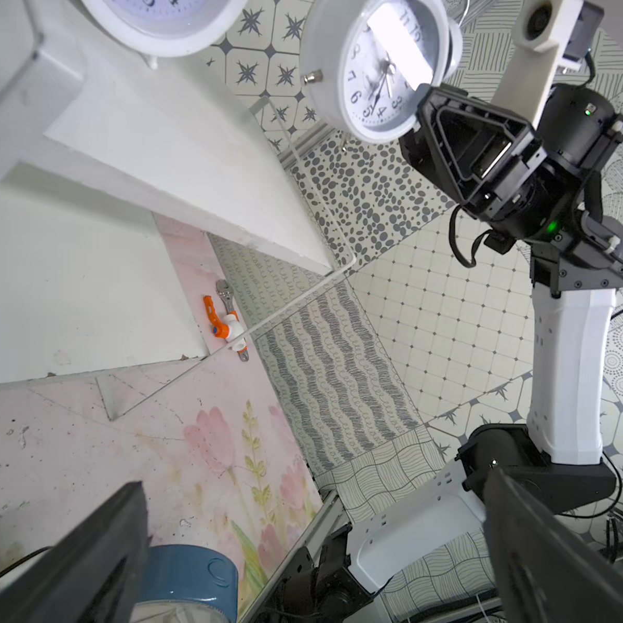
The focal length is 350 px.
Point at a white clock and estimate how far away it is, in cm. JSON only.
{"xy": [375, 46], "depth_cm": 20.0}
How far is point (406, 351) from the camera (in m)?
0.786
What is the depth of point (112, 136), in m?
0.126
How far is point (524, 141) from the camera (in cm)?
25.0
